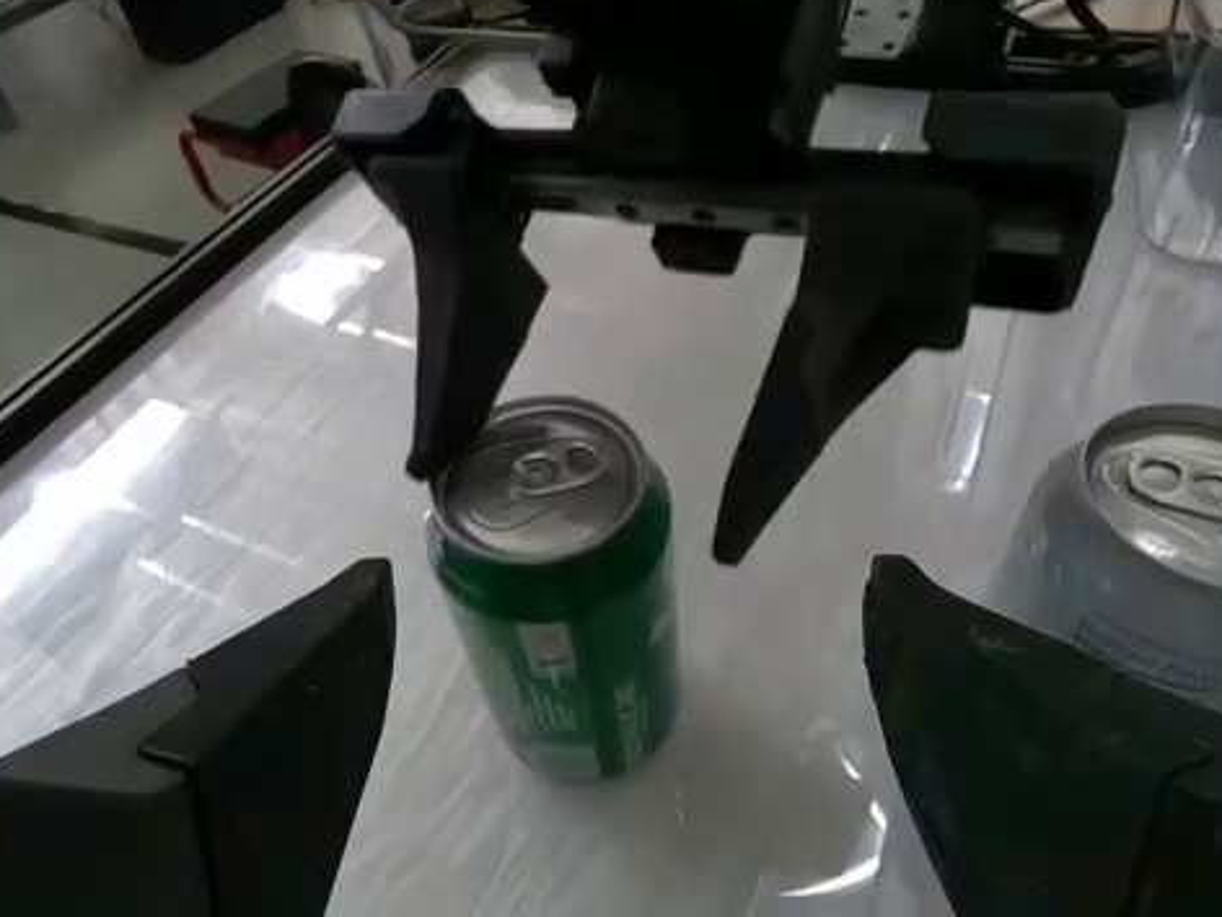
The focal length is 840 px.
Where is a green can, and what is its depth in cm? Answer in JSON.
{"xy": [557, 615], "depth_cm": 19.9}
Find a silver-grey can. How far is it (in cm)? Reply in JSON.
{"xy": [1194, 560], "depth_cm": 17.2}
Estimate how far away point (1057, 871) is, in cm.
6.9
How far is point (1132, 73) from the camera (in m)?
0.523
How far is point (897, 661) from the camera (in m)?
0.093
